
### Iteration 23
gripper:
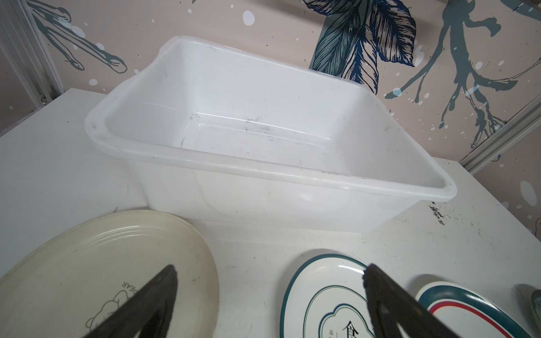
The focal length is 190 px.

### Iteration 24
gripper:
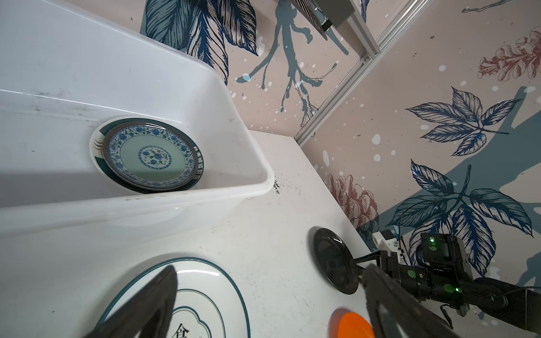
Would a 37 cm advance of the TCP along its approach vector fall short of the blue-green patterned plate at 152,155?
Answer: No

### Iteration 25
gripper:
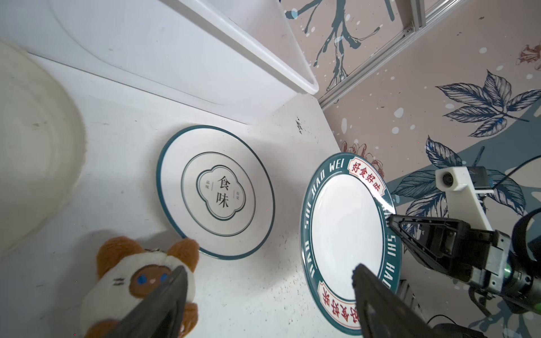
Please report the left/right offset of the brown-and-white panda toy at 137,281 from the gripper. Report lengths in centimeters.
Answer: left: 9.7

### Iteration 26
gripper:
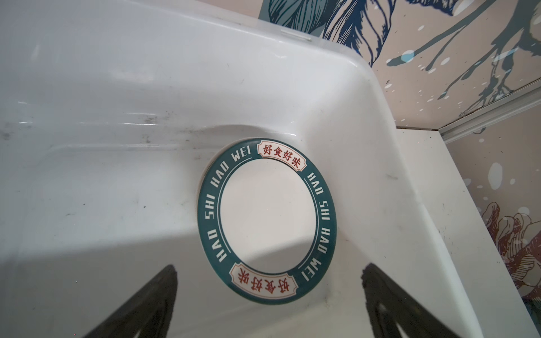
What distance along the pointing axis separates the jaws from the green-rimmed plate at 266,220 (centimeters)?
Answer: 11.1
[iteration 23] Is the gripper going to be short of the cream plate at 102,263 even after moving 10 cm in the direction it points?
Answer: No
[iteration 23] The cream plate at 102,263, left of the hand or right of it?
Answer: left
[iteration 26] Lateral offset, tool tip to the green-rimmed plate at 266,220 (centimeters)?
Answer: left: 0.1
